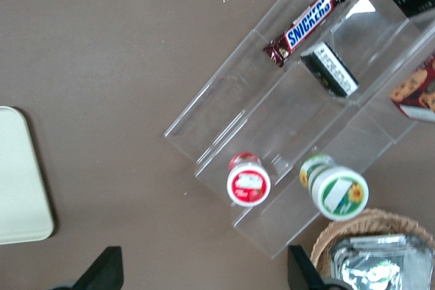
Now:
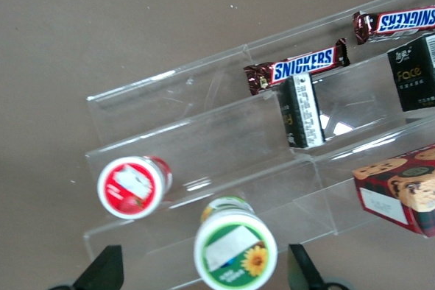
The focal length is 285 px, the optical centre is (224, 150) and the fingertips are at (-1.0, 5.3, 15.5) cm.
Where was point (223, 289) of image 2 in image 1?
[344, 217]
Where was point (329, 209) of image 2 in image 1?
[382, 129]
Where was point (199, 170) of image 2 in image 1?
[275, 145]
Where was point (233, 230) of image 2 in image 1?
[334, 184]
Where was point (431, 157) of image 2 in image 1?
out of view
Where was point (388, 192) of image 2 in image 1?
[422, 106]
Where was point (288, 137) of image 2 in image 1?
[328, 91]
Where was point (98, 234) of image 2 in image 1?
[241, 220]
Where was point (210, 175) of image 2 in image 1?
[284, 145]
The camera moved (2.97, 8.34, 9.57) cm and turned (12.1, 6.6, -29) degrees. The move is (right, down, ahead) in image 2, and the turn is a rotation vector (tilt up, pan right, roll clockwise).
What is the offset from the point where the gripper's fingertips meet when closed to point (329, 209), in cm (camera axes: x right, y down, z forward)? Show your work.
Match in image 1: (382, 129)
Lens distortion: small
With the camera's turn undone = (382, 129) rotated by (-12.1, -6.6, 29) degrees = (323, 257)
Parallax in y = 257 - 209 = 48 px
Pixels from centre = 257 - 150 = 107 px
Depth = (focal length × move down - pixels from centre × move ahead) / parallax = (285 × 8.34 - 107 × 9.57) / 48 = (2376.9 - 1023.99) / 48 = 1352.91 / 48 = 28.2 cm
Right of the camera = (x - centre x) × depth / focal length = (329 - 224) × 28.2 / 285 = 10.4 cm
Down from the camera = (y - centre y) × depth / focal length = (209 - 150) × 28.2 / 285 = 5.8 cm
From the fingertips = (right, down, depth) - fingertips = (10.4, 5.8, 28.2) - (-1.0, 5.3, 15.5) = (11.4, 0.5, 12.7) cm
Between the fingers? no
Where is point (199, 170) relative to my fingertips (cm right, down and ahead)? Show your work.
Match in image 1: (275, 145)
Lens distortion: small
With the camera's turn undone = (275, 145) rotated by (-12.1, -6.6, 29) degrees = (225, 221)
Parallax in y = 221 - 170 = 51 px
Pixels from centre = 221 - 150 = 71 px
Depth = (focal length × move down - pixels from centre × move ahead) / parallax = (285 × 8.34 - 71 × 9.57) / 51 = (2376.9 - 679.47) / 51 = 1697.43 / 51 = 33.3 cm
Right of the camera = (x - centre x) × depth / focal length = (199 - 224) × 33.3 / 285 = -2.9 cm
Down from the camera = (y - centre y) × depth / focal length = (170 - 150) × 33.3 / 285 = 2.3 cm
From the fingertips = (right, down, depth) - fingertips = (-2.9, 2.3, 33.3) - (-1.0, 5.3, 15.5) = (-1.9, -3.0, 17.8) cm
Between the fingers? no
